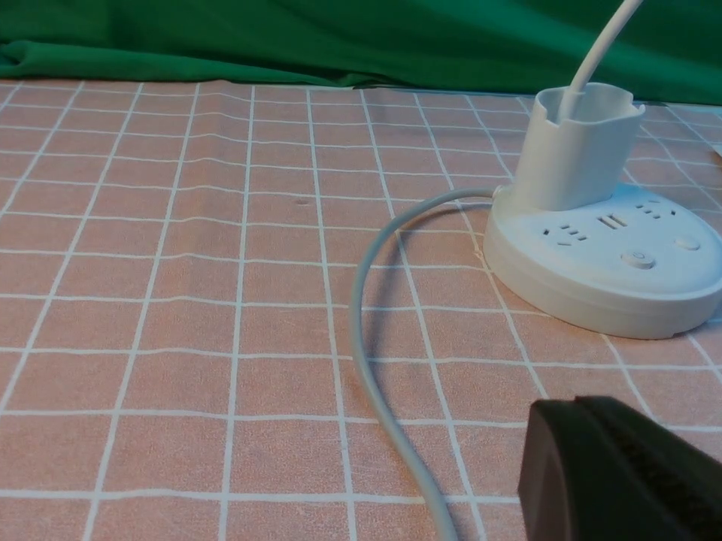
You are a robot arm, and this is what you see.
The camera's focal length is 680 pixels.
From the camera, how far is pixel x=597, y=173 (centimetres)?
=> Close to 40.5 cm.
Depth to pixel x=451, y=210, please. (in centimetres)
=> 46.3 cm or so.
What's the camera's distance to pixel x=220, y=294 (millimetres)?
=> 366 mm from the camera.
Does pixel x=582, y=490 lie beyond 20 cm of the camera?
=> no
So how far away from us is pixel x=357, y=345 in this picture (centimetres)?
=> Approximately 33.2 cm.
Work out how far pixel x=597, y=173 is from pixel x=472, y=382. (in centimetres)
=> About 15.7 cm apart.
